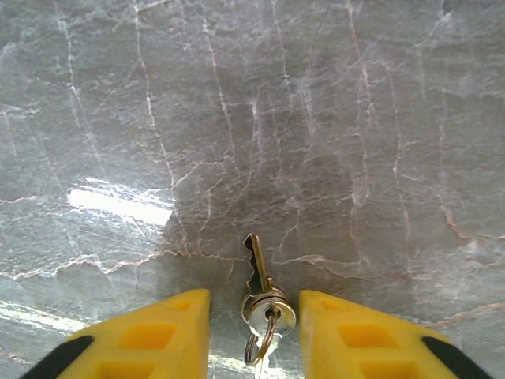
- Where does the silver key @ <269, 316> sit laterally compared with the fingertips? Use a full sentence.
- In the left-right direction, the silver key @ <269, 316> is displaced from the claw by 0.4 cm right.
